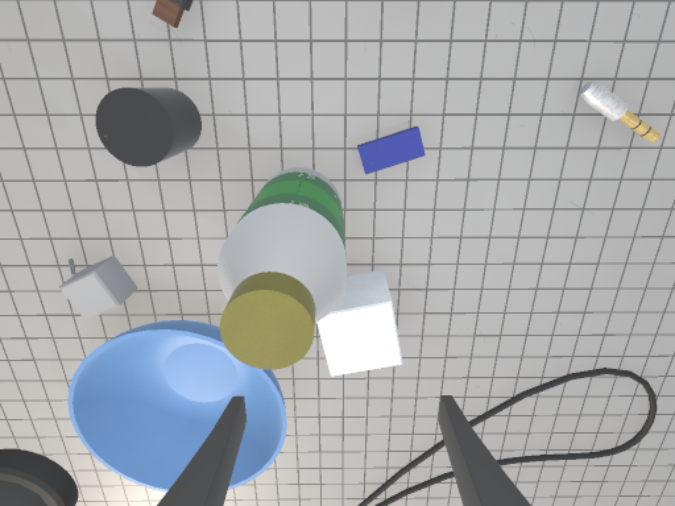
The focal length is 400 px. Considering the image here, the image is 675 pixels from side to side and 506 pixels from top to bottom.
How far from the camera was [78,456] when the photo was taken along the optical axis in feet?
1.097

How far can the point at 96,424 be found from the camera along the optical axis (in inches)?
10.66

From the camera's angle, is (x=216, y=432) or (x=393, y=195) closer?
(x=216, y=432)

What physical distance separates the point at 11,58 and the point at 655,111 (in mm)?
368

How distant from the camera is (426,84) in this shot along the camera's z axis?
0.745ft

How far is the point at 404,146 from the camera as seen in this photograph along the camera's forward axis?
232 mm

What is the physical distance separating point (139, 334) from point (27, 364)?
14.0 cm

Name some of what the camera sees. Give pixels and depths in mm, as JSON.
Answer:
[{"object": "cylinder", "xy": [146, 124], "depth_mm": 191}, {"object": "bowl", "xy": [172, 403], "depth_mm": 307}, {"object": "block", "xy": [392, 150], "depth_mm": 232}, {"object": "cube", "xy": [361, 327], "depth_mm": 235}, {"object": "bottle", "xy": [282, 269], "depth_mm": 138}, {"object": "plug", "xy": [616, 110], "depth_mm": 223}]

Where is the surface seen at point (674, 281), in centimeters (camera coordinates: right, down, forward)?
(23.4, 2.0, 27.7)

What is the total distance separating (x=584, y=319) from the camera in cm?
28.8

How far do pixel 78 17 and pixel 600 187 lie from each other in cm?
31.8

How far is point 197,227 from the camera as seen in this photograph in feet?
0.847

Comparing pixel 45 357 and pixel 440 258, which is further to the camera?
pixel 45 357

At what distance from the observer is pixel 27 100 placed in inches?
8.98

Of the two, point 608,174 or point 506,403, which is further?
point 506,403

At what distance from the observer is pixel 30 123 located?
0.233 meters

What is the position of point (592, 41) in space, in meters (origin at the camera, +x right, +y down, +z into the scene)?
(0.140, -0.117, 0.220)

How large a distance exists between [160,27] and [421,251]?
20.0 cm
